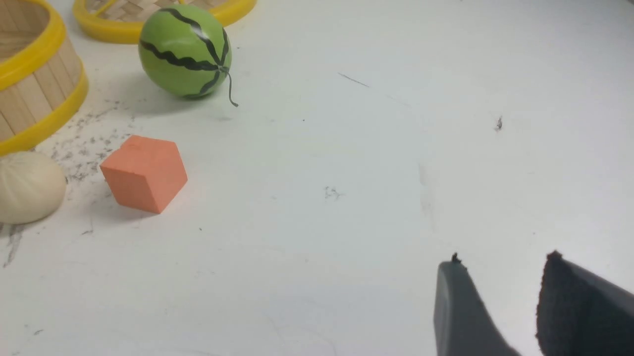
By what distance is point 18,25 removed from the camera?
45.3 centimetres

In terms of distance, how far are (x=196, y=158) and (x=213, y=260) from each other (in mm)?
103

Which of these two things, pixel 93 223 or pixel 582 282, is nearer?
pixel 582 282

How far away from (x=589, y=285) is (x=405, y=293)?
0.159 metres

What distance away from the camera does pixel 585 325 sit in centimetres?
8.7

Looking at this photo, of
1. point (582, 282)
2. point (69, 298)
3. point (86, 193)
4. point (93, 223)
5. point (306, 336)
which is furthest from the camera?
point (86, 193)

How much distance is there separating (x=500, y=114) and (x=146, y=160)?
27.1cm

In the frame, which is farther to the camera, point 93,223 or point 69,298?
point 93,223

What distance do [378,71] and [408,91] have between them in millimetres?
44

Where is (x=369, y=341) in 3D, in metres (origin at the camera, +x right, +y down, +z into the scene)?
(0.022, 0.079, 0.229)

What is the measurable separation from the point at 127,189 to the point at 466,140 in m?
0.246

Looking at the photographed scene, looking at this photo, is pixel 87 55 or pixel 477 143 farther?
pixel 87 55

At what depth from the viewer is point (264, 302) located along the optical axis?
25.0 centimetres

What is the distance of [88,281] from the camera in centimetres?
26.6

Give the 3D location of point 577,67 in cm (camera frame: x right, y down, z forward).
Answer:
(23.0, -10.9, 41.3)

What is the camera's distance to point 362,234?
0.923ft

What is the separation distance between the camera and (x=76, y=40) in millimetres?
510

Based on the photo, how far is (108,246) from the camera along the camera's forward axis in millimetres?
285

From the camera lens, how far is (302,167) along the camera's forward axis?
1.087 feet

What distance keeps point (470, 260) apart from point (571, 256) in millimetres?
58

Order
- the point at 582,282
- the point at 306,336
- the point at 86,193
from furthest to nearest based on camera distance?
the point at 86,193
the point at 306,336
the point at 582,282

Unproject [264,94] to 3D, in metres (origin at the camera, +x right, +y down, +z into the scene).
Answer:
(-0.056, -0.083, 0.407)

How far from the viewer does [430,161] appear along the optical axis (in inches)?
12.94
